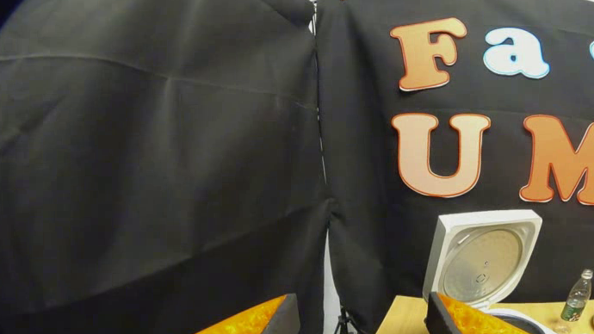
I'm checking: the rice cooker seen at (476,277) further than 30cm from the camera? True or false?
true
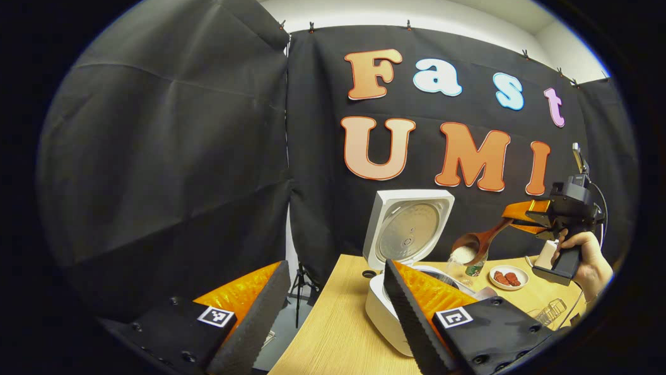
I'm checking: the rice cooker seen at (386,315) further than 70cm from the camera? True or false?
false
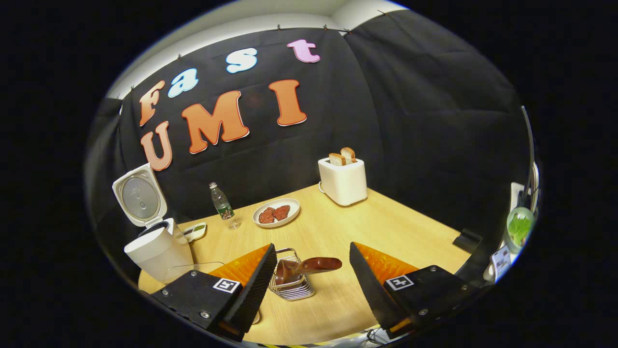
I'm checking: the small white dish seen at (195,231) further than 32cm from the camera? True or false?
true
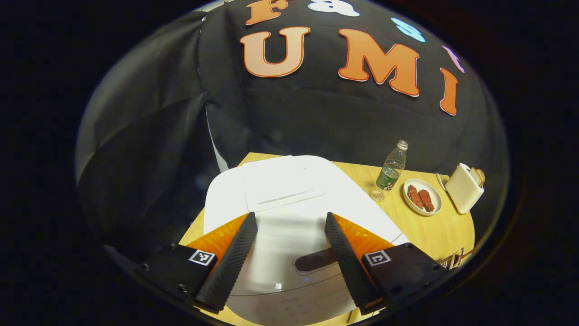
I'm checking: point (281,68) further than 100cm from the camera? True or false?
false
